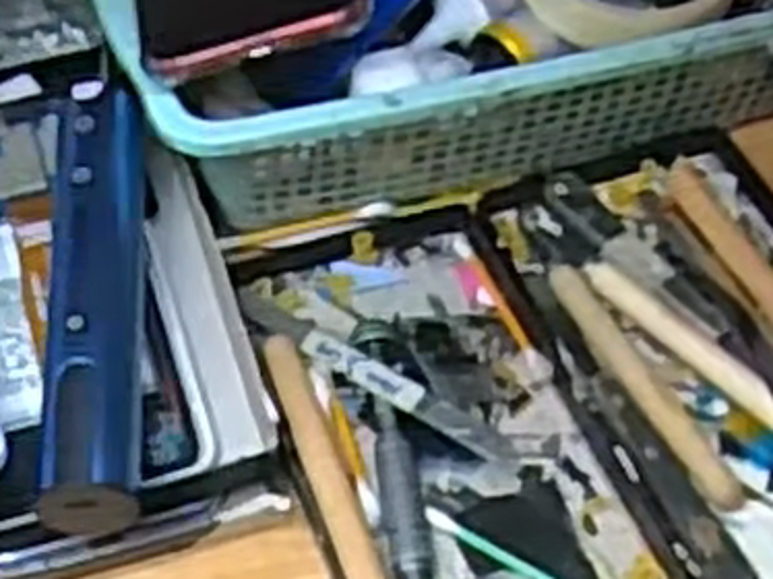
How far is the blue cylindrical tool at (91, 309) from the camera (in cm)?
48.2
